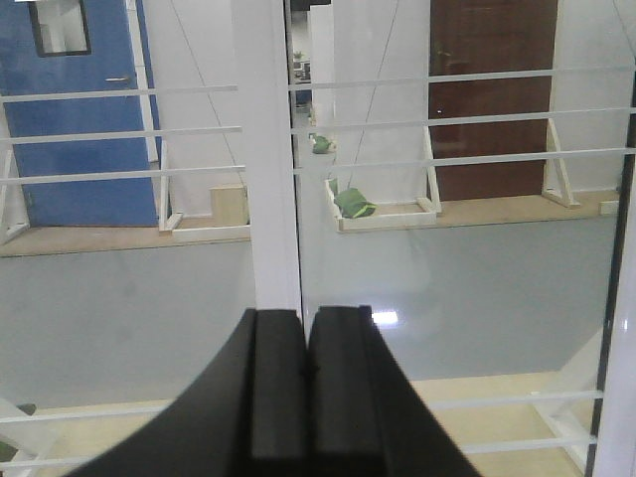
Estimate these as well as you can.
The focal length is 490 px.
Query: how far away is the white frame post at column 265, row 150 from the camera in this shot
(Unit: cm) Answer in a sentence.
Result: The estimated depth of the white frame post at column 265, row 150 from the camera is 80.6 cm.
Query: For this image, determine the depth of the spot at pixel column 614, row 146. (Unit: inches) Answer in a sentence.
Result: The spot at pixel column 614, row 146 is at a depth of 33.1 in.
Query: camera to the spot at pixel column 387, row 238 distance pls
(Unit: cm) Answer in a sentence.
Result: The distance between the lens and the spot at pixel column 387, row 238 is 88.3 cm.
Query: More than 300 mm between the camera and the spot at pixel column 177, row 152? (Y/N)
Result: Y.
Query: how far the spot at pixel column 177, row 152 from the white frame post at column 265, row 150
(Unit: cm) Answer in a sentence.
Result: The distance of the spot at pixel column 177, row 152 from the white frame post at column 265, row 150 is about 15.9 cm.
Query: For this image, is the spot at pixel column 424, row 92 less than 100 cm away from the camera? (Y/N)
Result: Y.
